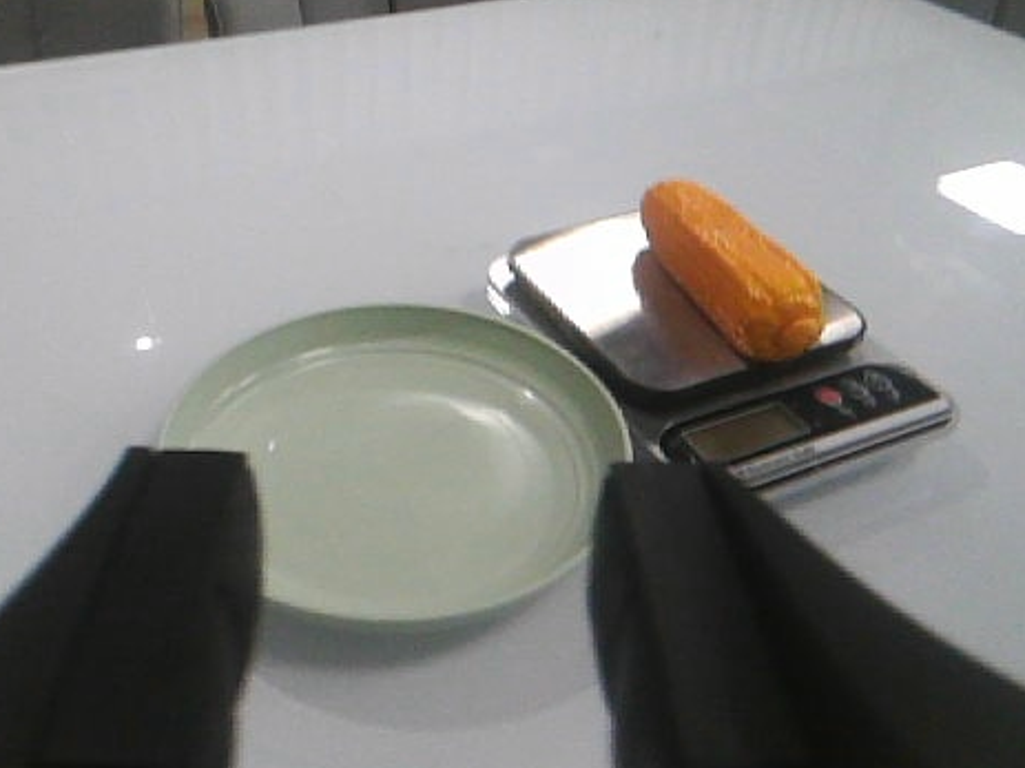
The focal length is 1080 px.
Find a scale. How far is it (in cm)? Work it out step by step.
Location: (587, 284)
Edges: (489, 274), (907, 440)
Span in pixels = √((907 - 489)² + (440 - 274)²) = 450 px
Real span ≈ 21.4 cm
Distance = focal length × real span / span in pixels = 1080 × 21.4 / 450 = 51.4 cm
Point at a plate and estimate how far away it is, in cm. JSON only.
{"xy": [435, 445], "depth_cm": 48.7}
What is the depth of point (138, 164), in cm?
72.7
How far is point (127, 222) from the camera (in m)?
0.662
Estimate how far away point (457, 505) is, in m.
0.455
